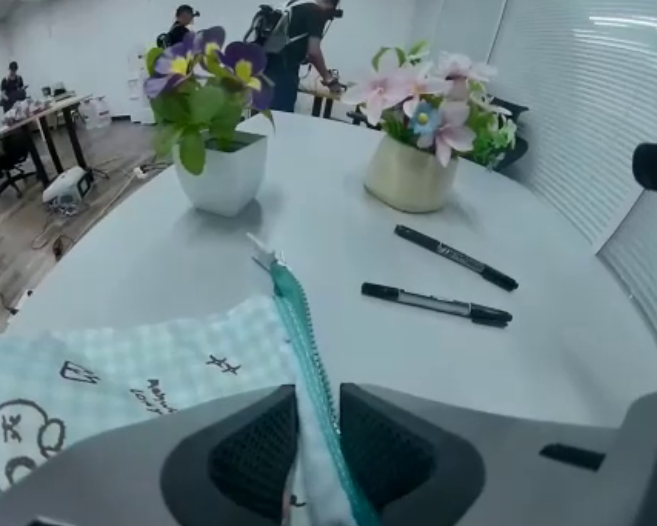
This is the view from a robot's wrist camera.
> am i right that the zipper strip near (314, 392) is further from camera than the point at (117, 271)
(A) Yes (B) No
(B)
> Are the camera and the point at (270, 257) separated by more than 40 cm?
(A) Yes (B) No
(B)
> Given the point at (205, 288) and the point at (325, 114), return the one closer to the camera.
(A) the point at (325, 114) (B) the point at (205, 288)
(B)
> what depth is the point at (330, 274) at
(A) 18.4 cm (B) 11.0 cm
(A)
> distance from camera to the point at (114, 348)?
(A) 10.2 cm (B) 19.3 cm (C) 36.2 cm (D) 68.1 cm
(A)
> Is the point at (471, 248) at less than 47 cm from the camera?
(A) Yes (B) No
(A)
